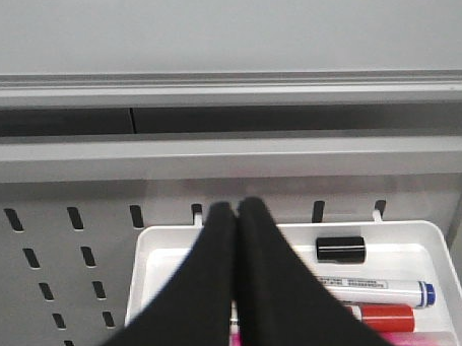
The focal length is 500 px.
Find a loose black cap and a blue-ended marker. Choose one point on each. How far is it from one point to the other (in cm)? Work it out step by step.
Loose black cap: at (340, 249), depth ≈ 32.5 cm
Blue-ended marker: at (374, 288), depth ≈ 30.3 cm
Offset across the image ≈ 2.4 cm
Depth offset = 32.5 - 30.3 = 2.2 cm
Total distance = √(offset across the image² + depth offset²) = √(2.4² + 2.2²) = 3.3 cm
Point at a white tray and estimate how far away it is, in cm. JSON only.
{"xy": [441, 270], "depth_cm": 30.9}
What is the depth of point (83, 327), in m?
0.41
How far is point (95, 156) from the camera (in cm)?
28.3
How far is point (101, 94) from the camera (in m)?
0.25
